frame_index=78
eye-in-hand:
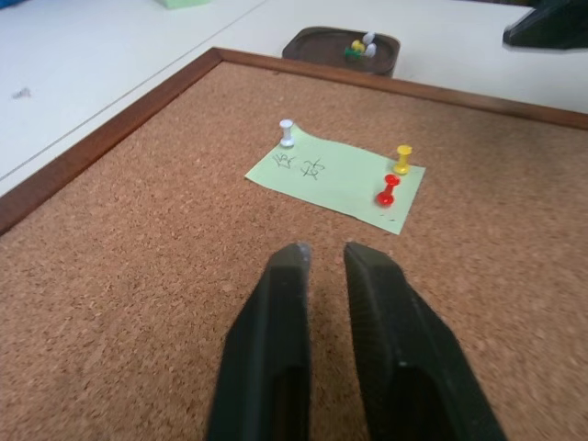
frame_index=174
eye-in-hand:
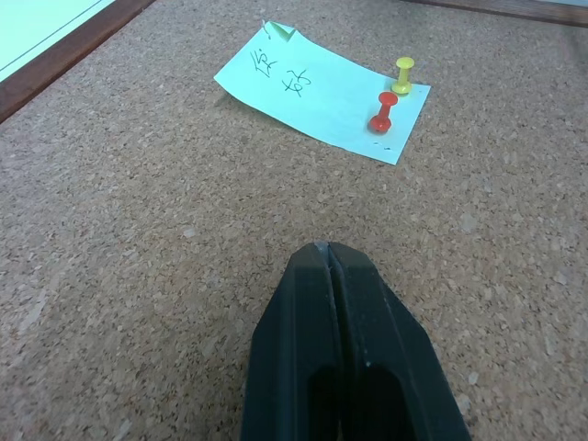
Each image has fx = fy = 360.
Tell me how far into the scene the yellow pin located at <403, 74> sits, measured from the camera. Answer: The depth is 5.6 in.
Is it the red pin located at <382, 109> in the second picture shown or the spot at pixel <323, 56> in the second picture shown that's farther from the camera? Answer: The spot at pixel <323, 56> in the second picture shown.
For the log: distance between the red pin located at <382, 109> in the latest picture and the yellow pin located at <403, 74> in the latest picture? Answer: I'd say 1.0 in.
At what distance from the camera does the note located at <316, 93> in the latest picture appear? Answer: The camera is 6.0 in from the note located at <316, 93> in the latest picture.
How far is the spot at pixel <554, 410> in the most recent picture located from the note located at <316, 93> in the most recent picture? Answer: Around 5.1 in, point to point.
